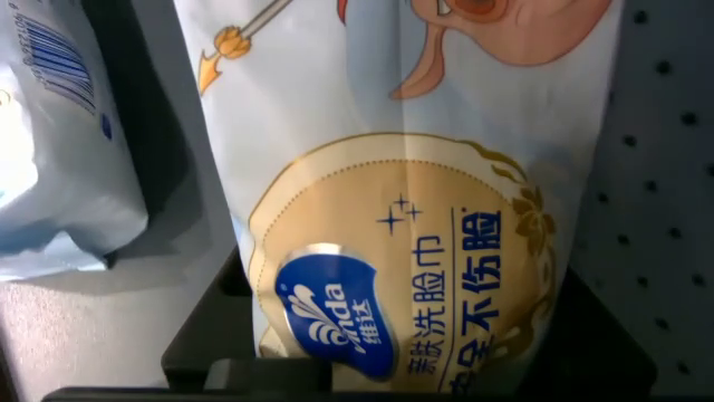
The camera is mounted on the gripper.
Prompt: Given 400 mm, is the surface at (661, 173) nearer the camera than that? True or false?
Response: True

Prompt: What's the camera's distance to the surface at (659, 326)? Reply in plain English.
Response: Its depth is about 199 mm.

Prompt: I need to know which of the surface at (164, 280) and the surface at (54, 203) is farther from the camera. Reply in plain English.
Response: The farther one is the surface at (164, 280).

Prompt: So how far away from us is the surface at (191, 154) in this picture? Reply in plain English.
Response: Looks like 203 mm.

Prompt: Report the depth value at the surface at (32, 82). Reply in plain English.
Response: 112 mm from the camera.

